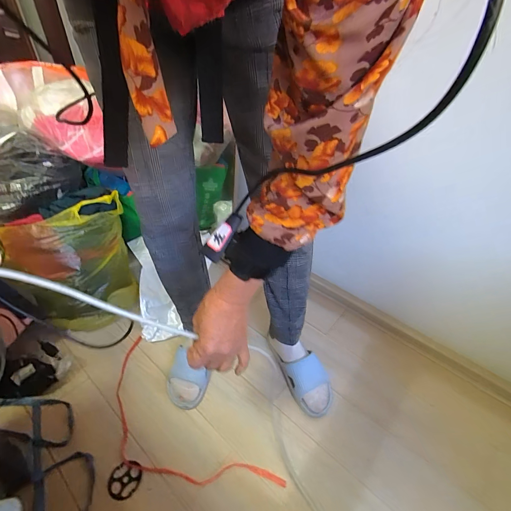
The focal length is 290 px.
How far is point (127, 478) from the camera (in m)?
0.57
